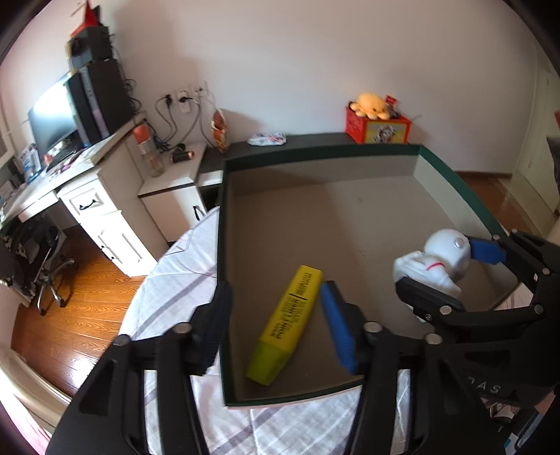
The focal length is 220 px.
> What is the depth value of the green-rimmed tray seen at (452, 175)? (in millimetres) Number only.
198
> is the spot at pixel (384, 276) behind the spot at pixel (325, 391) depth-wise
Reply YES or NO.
YES.
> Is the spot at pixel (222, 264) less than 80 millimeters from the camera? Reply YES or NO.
NO.
